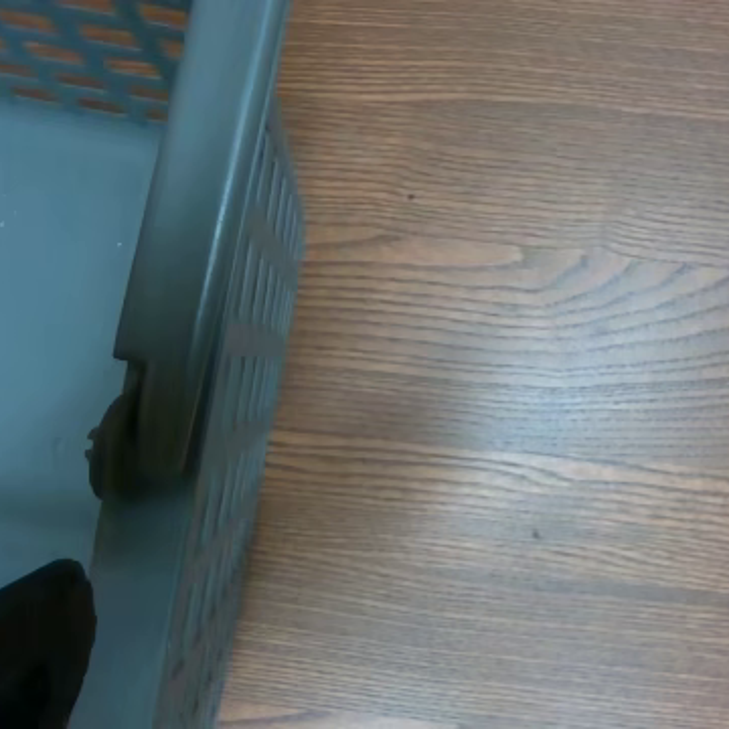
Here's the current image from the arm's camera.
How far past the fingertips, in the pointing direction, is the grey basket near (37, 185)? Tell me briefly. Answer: 32.4 cm along the approach axis.
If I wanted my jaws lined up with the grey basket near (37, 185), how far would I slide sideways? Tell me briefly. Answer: Should be 23.5 cm left.
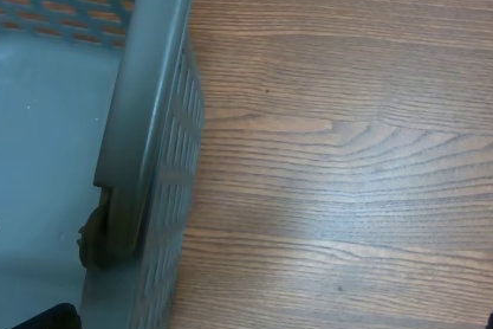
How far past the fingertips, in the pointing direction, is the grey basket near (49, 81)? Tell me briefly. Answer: 32.6 cm along the approach axis.
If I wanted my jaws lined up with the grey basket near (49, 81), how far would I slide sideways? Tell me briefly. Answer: Should be 23.5 cm left.
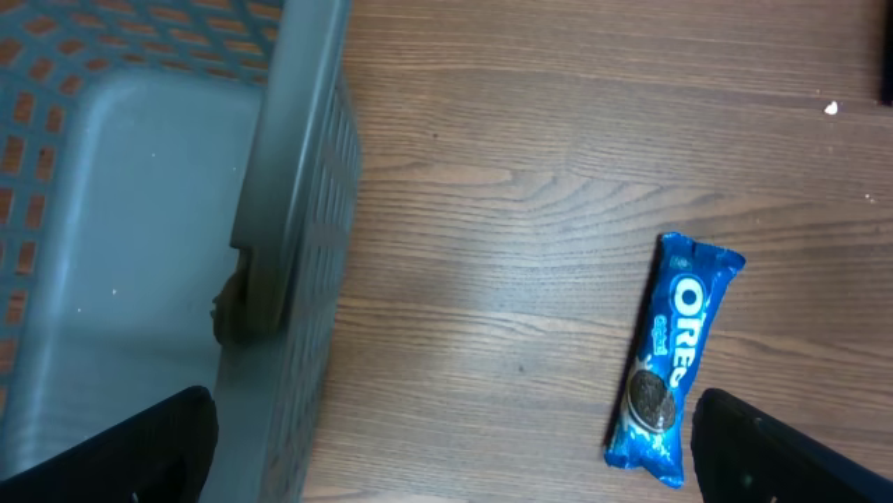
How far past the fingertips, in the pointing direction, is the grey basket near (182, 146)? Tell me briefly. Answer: 31.7 cm along the approach axis.
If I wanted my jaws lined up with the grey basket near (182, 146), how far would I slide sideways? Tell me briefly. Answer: Should be 23.1 cm left.
